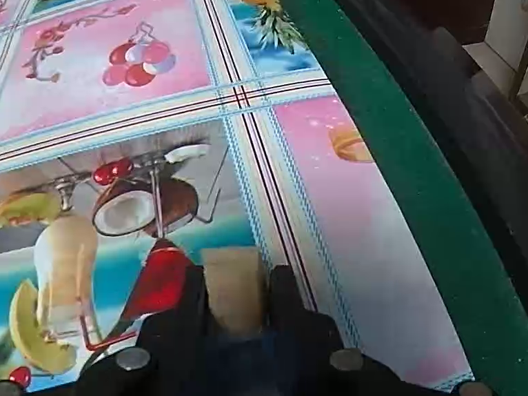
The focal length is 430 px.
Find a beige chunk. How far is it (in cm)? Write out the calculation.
Location: (234, 271)
Opposite edges: (208, 296), (265, 286)
Span in pixels = √((265 - 208)² + (296 - 286)²) = 58 px
Actual span ≈ 1.6 cm
Distance from the camera = focal length · actual span / span in pixels = 430 · 1.6 / 58 = 11.9 cm
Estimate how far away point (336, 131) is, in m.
0.171
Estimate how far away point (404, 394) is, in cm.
6.7
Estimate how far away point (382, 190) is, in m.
0.151
